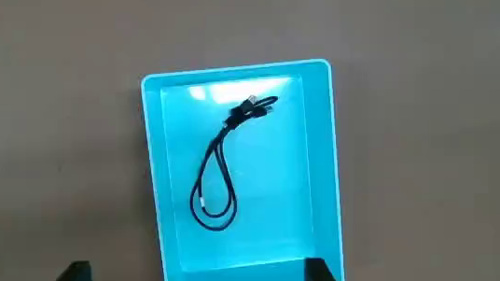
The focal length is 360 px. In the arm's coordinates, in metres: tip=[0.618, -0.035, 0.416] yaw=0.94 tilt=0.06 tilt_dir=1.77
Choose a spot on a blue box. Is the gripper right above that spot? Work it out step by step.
Blue box: at (281, 154)
Where the gripper would land: (207, 150)
Gap right in the image ~ 0.116 m
Gap up in the image ~ -0.008 m
Image right, in the arm's axes = (cos(yaw), sin(yaw)) = (cos(0.94), sin(0.94)) = (0.590, 0.808)
Image up, in the arm's axes = (-sin(yaw), cos(yaw)) = (-0.808, 0.590)
Move = gap right * image right + gap up * image up = 0.116 * (0.590, 0.808) + (-0.008) * (-0.808, 0.590) = (0.075, 0.089) m
Goal = tip + move = (0.618, -0.035) + (0.075, 0.089) = (0.693, 0.054) m
Length of the move = sqrt(0.075**2 + 0.089**2) = 0.116 m
Lined up (within 0.02 m)? 0.116 >= 0.02, so no
